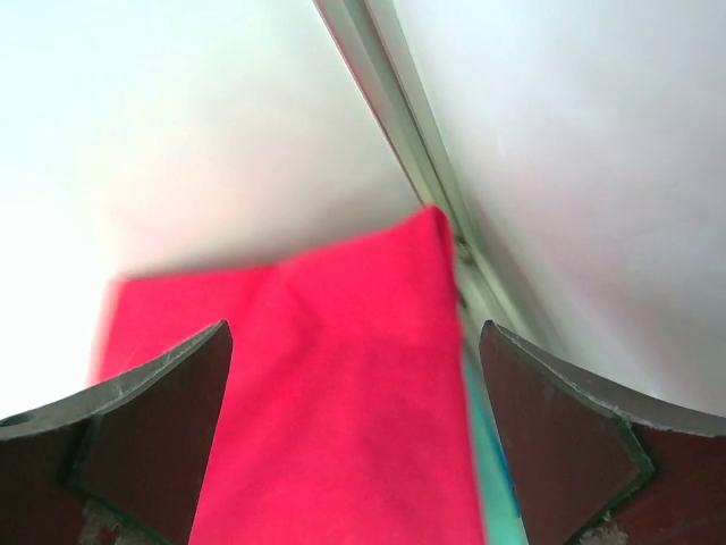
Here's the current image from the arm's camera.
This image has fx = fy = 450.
Q1. Find the distance between the spot at (522,298) and the camera. Give it in centimeters.
A1. About 29.7 cm

Q2. Tell me the distance from the viewpoint to the spot at (570,489). Give it in centimeters.
A2. About 8.8 cm

Q3. What is the distance between the spot at (570,489) and the spot at (305,193), measured point to point? Give it in centimeters.
A3. About 25.9 cm

Q4. Next: depth of the spot at (157,316) minus depth of the spot at (422,492). Give it in centimeters.
A4. About 8.6 cm

